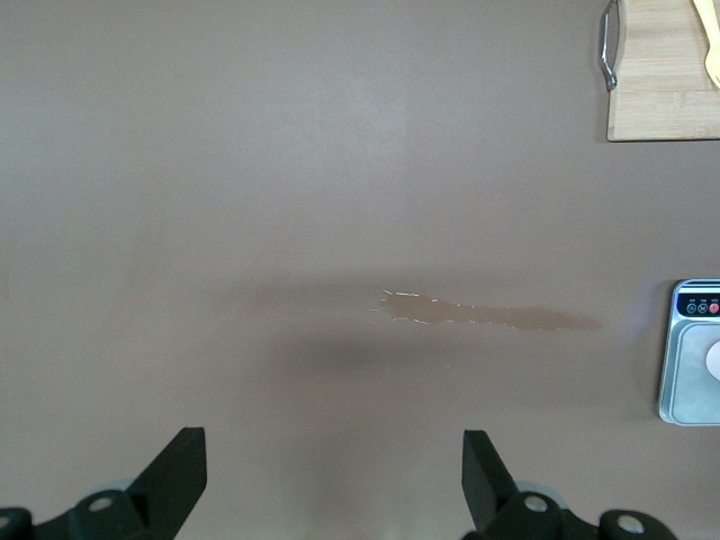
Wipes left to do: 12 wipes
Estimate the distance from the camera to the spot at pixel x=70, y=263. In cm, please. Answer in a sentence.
Seen from the camera, the spot at pixel x=70, y=263 lies at a depth of 58.0 centimeters.
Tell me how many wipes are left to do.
There are 12 wipes left to do.
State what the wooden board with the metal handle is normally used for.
It is normally used as a surface for cutting or serving food.
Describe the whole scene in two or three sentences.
A mostly bare, greyish-beige surface has a small puddle of liquid near the middle. A wooden board with a metal handle and a light wooden utensil on it is at the top right, and a silver device with a dark button panel is at the right edge. Two black gripper fingers reach in from the bottom.
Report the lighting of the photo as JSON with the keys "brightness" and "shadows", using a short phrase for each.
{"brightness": "moderate, even indoor light", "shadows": "soft"}
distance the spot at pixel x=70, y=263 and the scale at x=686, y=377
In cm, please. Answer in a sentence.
The distance of the spot at pixel x=70, y=263 from the scale at x=686, y=377 is about 83.3 centimeters.
